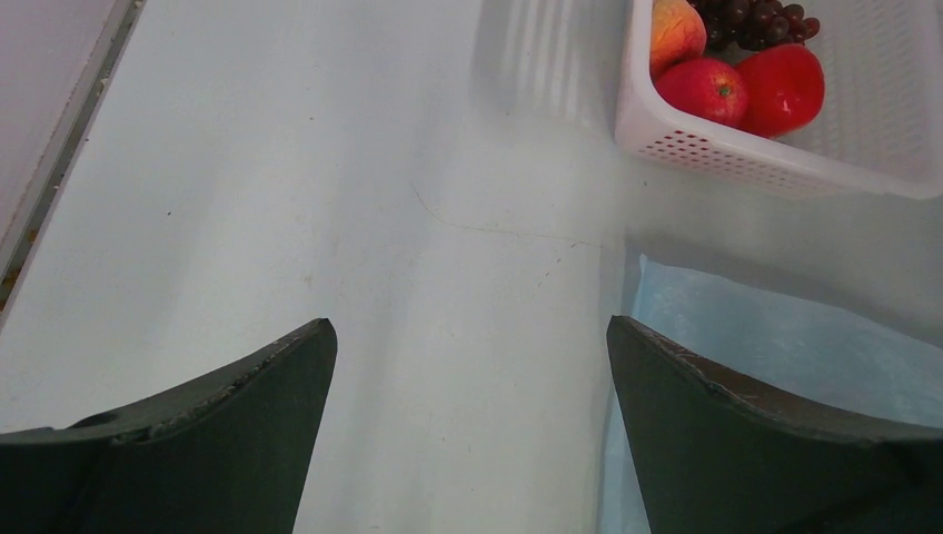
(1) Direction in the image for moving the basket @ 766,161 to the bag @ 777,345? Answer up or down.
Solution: Down.
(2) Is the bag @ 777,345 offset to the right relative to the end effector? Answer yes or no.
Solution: Yes.
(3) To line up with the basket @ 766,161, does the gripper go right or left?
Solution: Right.
